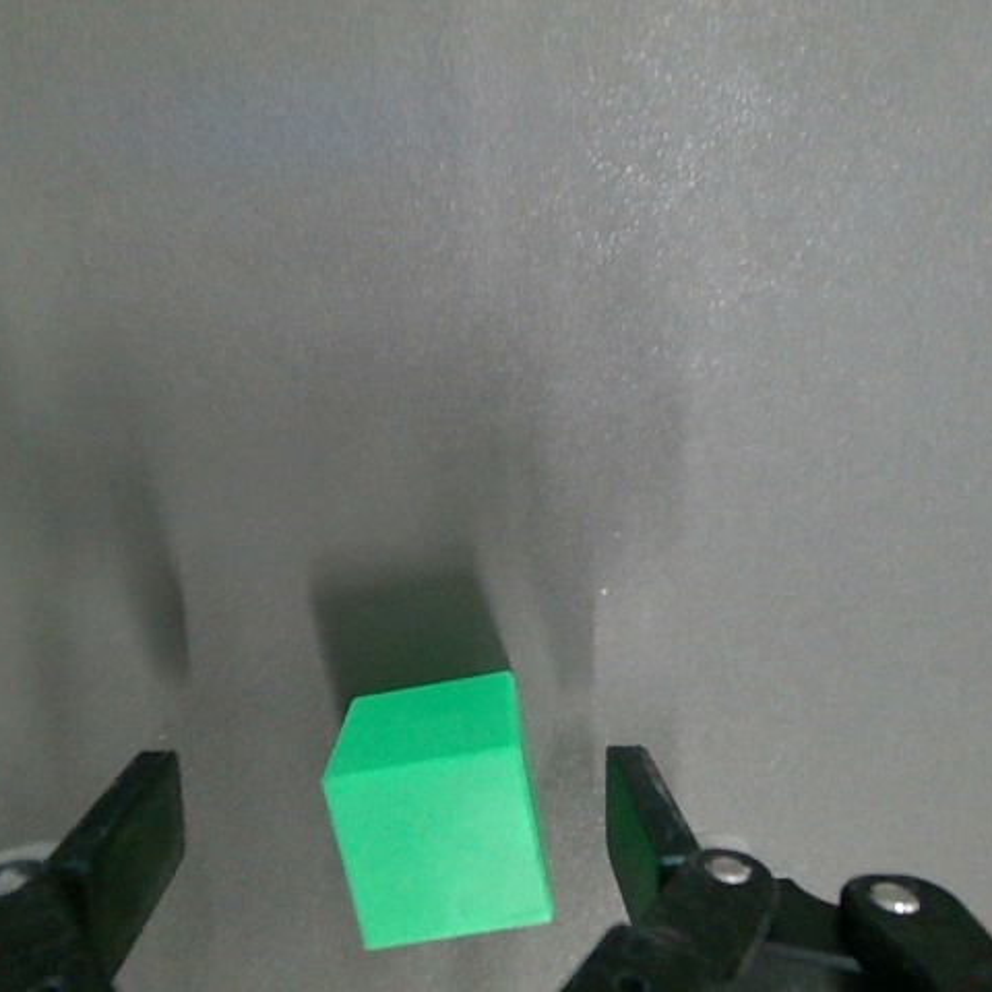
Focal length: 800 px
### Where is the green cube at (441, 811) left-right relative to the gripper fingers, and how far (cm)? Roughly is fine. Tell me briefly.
From here, 1 cm to the right.

